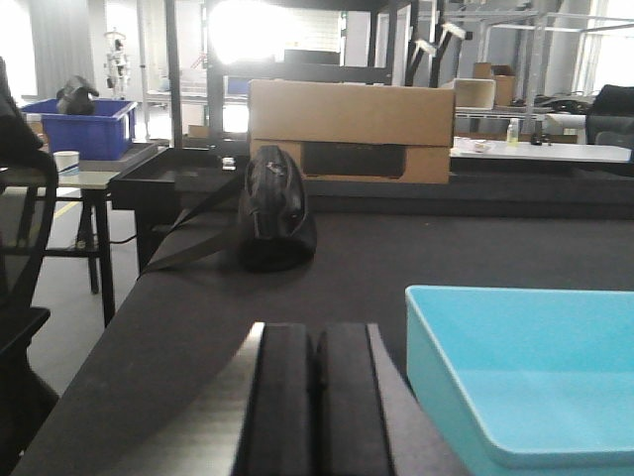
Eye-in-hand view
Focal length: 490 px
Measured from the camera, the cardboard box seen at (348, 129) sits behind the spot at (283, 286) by 29.8 cm.
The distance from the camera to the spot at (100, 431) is 40.6 cm.
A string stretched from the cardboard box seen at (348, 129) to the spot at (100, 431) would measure 79.3 cm.
